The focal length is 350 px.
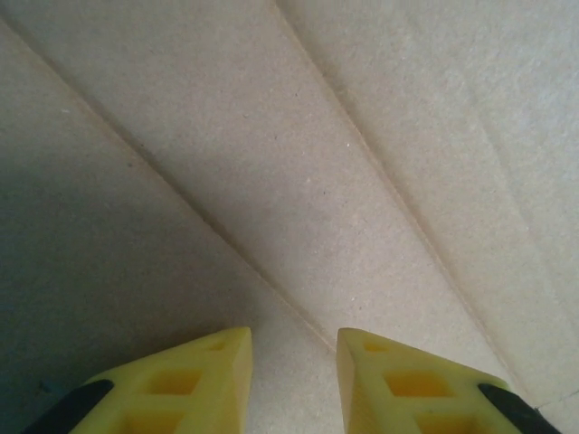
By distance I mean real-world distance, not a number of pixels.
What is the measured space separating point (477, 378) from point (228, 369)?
0.046m

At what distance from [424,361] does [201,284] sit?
55 millimetres

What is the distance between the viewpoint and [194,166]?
0.083 metres

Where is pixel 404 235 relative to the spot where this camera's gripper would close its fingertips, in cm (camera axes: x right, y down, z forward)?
(3.4, -2.8, 1.4)

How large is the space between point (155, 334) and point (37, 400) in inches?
1.09

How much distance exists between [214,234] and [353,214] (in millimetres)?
39

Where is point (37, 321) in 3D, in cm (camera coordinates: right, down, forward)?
(-5.6, 2.3, 7.8)

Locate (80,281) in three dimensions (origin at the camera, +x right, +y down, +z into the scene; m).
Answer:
(-0.048, 0.015, 0.080)

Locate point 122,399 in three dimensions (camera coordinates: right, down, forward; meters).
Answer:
(-0.028, 0.030, 0.058)

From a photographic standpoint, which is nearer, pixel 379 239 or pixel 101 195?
pixel 101 195

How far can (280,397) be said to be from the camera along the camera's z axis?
0.109 m

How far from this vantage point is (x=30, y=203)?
7.4 centimetres

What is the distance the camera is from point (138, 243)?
83 millimetres

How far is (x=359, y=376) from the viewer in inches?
2.57

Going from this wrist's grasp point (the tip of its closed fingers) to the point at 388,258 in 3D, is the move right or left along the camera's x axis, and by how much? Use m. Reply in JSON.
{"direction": "right", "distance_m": 0.029}

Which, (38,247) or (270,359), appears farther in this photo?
(270,359)

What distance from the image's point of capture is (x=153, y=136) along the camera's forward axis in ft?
0.259

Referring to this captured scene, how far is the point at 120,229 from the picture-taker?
8.1 centimetres

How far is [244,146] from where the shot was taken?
0.279 ft

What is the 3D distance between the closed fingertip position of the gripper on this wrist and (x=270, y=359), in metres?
0.015

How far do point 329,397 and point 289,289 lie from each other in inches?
1.70

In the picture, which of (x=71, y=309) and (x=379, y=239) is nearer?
(x=71, y=309)

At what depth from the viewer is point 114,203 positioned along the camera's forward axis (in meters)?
0.080
